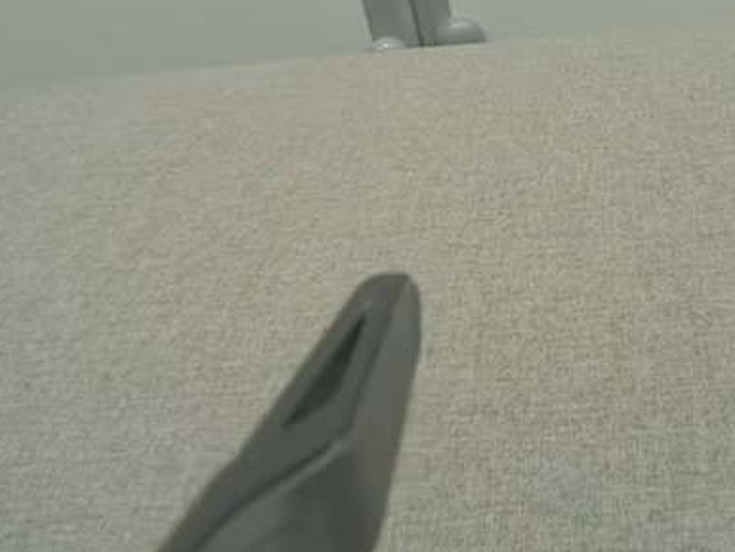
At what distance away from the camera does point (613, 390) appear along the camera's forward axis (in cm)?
24.3

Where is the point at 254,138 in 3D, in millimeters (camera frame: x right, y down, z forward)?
(-44, -57, 402)

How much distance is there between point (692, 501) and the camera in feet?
0.70

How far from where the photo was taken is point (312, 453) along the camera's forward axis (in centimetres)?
8.3

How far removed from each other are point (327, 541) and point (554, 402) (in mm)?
169

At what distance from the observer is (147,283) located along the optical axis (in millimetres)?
326

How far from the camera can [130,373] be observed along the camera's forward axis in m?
0.29

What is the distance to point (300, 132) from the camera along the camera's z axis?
39.6cm

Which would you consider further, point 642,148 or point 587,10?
point 587,10

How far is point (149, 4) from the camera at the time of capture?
2.557ft

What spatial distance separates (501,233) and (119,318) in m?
0.12

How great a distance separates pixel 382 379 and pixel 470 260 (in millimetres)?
205

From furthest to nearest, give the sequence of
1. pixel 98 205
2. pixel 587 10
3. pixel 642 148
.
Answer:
1. pixel 587 10
2. pixel 98 205
3. pixel 642 148

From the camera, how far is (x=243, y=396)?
273 mm

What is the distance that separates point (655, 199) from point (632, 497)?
118mm

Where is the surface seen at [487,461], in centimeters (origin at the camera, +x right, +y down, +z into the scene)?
(3.0, 4.6, 23.6)

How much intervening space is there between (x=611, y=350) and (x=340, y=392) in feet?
0.58

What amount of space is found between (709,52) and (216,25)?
19.04 inches

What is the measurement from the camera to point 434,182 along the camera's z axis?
0.34 meters

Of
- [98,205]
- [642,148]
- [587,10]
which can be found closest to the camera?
[642,148]

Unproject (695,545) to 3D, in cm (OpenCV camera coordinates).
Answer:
(7.3, 6.1, 20.5)

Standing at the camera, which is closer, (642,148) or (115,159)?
(642,148)
